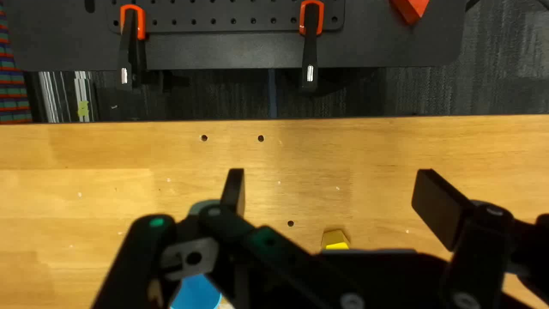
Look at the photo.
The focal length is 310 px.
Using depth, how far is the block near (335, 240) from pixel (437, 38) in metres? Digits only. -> 0.296
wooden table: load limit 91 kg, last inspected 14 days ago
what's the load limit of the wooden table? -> the wooden table's load limit is 91 kg.
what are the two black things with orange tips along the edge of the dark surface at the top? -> they look like clamps holding a dark perforated plate to the surface.
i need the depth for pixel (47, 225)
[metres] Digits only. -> 0.491
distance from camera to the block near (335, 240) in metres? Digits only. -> 0.434
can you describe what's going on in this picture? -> it's a view looking down on a light wooden surface, with black gripper parts across the bottom of the frame. a small yellow object and something round and blue are on the wood, partly hidden by the gripper. at the top there's a dark surface with two black and orange clamps, and dark carpet shows in between.
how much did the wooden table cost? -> can't tell from the photo
